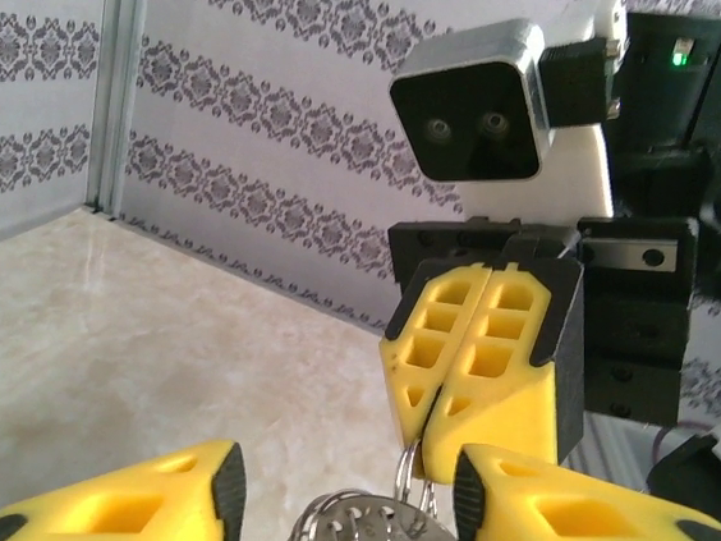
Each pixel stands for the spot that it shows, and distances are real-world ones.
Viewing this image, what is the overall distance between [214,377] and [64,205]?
0.405m

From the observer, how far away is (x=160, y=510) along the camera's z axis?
0.065 m

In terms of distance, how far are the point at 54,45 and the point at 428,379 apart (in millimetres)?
665

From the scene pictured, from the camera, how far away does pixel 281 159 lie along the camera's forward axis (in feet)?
2.304

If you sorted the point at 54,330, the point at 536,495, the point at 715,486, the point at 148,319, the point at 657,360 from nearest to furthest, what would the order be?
the point at 536,495 < the point at 657,360 < the point at 715,486 < the point at 54,330 < the point at 148,319

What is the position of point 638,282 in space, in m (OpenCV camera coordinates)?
(0.091, 0.004, 0.165)

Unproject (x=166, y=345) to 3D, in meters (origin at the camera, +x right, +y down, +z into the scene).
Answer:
(-0.201, 0.078, 0.514)

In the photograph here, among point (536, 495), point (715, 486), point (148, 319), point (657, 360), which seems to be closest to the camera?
point (536, 495)

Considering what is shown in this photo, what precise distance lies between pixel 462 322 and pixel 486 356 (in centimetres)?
1.3

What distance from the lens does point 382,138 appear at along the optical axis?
665 mm

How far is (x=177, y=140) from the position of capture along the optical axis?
28.46 inches

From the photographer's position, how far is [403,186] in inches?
26.84

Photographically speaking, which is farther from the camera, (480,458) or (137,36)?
(137,36)

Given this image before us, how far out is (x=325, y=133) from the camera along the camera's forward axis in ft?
2.220

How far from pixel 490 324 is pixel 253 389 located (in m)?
0.400

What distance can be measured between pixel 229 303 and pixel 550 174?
507 millimetres

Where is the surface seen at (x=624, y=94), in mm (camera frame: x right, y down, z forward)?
(104, -70, 202)

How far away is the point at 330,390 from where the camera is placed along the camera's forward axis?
1.772 ft

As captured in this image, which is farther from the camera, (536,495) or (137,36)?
(137,36)

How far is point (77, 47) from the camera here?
0.626 metres

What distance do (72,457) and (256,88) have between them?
1.627ft

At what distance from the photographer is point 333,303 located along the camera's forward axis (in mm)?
771

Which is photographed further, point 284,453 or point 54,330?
point 54,330
